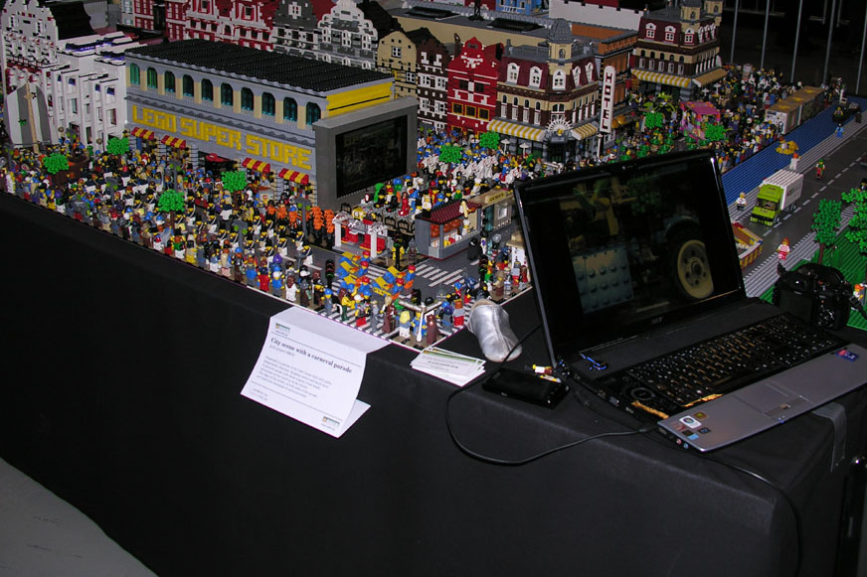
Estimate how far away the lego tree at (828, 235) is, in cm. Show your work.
Opposite edges: (825, 200), (823, 262)
Physical size ~ 12.1 cm
Apparent size = sqrt((825 - 823)**2 + (262 - 200)**2) = 62 px
Focal length ~ 1030 px
Distance from the camera = focal length * physical size / apparent size = 1030 * 12.1 / 62 = 201.0 cm
